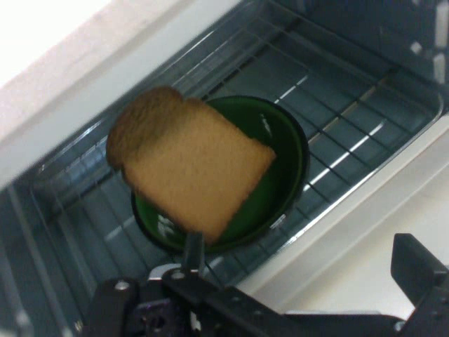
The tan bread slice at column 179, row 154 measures 0.13 metres across.
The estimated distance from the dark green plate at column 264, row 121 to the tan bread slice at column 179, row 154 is 0.08 metres.
